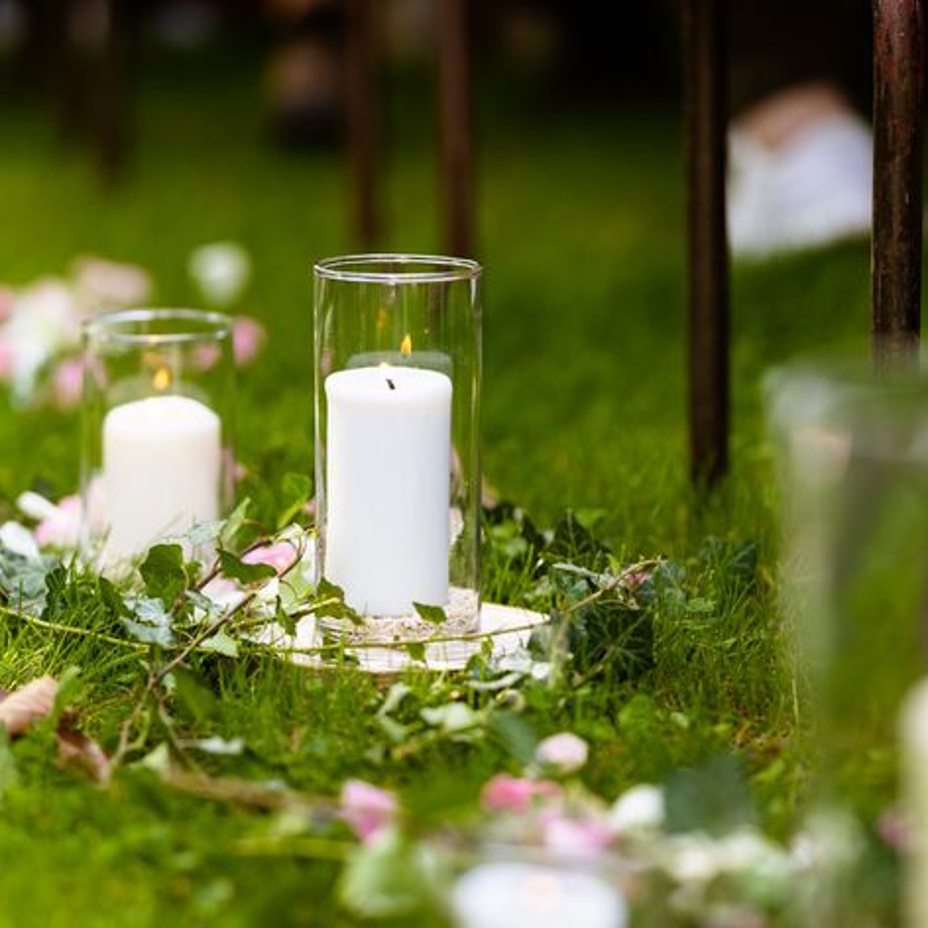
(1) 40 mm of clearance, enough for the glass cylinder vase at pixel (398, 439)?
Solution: no
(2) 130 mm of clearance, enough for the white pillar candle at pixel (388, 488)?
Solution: yes
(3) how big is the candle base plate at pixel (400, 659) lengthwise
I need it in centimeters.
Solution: 15.8 cm
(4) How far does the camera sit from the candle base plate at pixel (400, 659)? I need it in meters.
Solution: 1.790 m
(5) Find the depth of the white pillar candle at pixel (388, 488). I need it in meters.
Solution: 1.802 m
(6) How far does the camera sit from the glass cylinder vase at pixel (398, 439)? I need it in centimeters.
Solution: 179.5 cm
